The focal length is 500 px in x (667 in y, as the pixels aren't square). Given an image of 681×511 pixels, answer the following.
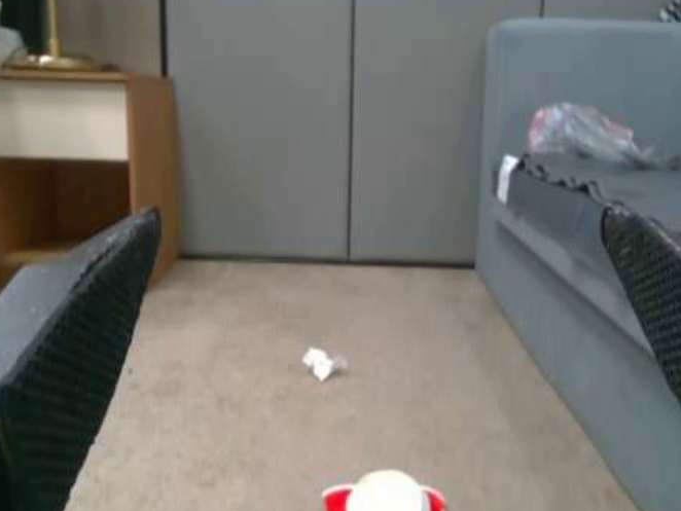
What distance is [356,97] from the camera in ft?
5.328

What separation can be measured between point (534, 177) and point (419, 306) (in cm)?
48.3

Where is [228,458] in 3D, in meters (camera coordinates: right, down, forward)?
(-0.184, 0.247, 0.825)

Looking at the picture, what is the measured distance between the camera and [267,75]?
160.7 centimetres

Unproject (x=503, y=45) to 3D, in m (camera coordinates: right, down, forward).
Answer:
(0.466, -0.454, 1.410)

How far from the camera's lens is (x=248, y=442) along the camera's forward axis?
0.864 m

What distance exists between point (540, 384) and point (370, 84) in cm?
88.8

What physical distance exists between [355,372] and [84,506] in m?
0.543

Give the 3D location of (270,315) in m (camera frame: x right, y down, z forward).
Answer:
(-0.194, 0.119, 1.352)

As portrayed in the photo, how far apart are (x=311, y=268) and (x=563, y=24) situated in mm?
967

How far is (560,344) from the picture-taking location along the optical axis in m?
0.962

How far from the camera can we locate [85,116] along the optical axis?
4.199ft

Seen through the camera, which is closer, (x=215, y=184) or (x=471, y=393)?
(x=471, y=393)

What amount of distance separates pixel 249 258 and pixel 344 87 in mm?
561

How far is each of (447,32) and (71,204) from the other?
133.6 cm

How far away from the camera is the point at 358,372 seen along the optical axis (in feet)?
3.555

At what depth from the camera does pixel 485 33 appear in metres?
1.560

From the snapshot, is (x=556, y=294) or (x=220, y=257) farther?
(x=220, y=257)

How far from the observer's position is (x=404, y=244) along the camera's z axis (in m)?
1.755

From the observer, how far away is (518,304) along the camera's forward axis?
117.1cm
